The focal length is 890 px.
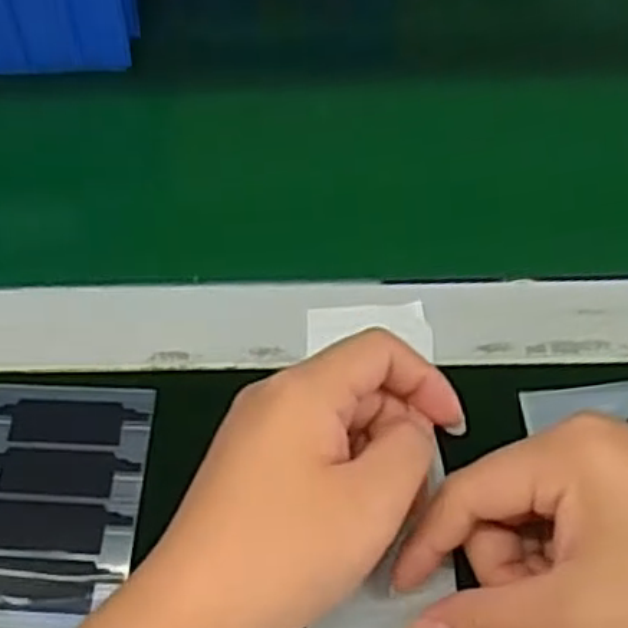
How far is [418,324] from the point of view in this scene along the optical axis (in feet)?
1.197

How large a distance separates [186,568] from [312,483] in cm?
4.3

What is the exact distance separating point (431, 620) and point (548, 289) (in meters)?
0.162

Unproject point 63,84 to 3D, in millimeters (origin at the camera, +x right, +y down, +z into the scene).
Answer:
(-155, -142, 543)

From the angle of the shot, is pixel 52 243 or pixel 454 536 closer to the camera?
pixel 454 536

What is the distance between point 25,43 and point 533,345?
11.34 inches

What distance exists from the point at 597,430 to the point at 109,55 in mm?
306

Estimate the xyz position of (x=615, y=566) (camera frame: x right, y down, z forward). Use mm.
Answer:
(84, 71, 254)

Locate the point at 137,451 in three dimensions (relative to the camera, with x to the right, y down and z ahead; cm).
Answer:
(-6.7, 5.2, 33.2)

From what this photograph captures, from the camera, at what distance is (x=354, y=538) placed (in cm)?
25.7

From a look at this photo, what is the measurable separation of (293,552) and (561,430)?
88 mm

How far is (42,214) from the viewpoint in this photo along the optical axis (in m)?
0.559

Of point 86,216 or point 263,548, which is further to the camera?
point 86,216

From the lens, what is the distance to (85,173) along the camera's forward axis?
57.1 cm

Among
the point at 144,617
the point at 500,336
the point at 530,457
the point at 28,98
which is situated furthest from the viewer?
the point at 28,98

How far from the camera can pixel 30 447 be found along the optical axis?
33.2cm

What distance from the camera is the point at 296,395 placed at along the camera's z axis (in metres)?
0.266

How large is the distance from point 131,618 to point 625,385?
0.209m

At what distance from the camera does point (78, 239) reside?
22.85 inches

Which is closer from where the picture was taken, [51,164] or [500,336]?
[500,336]

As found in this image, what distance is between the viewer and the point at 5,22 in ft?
1.427

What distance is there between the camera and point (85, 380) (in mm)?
355

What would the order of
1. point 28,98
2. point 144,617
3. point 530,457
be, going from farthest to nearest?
point 28,98 > point 530,457 > point 144,617
